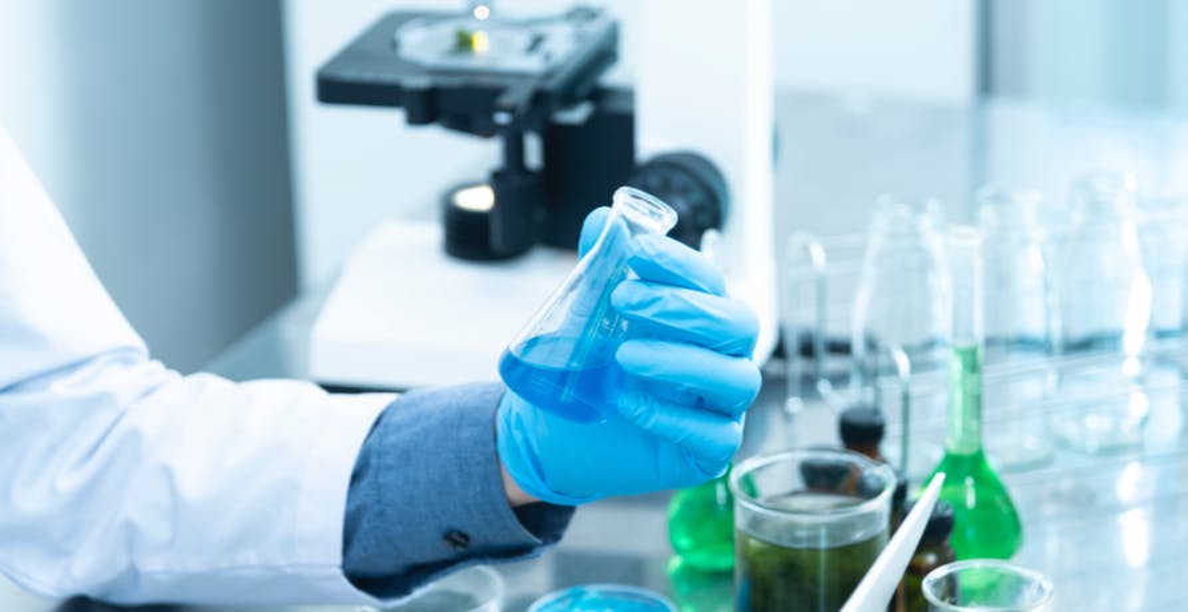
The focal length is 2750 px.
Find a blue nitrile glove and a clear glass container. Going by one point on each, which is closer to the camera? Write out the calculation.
Blue nitrile glove: at (656, 390), depth: about 116.5 cm
Clear glass container: at (963, 422), depth: about 129.0 cm
Depths: 116.5 < 129.0
Closer: blue nitrile glove
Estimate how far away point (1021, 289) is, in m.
1.506
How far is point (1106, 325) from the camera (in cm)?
149.6
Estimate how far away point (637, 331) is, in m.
1.162
